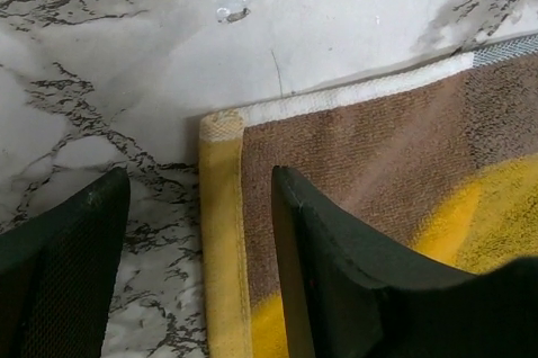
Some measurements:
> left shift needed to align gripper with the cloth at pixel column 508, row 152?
no
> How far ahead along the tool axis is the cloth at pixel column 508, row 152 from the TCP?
41 millimetres or so.
